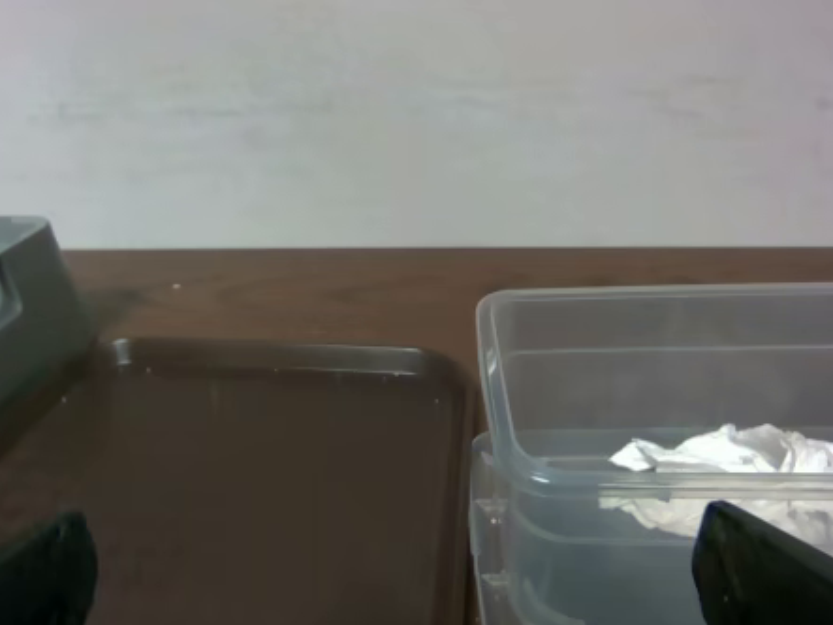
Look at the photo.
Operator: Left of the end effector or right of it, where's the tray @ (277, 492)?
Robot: Left, judging by the image.
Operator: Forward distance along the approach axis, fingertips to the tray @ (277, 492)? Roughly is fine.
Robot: I'd say 195 mm.
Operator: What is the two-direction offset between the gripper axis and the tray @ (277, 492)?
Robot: Move 58 mm left and 144 mm down.
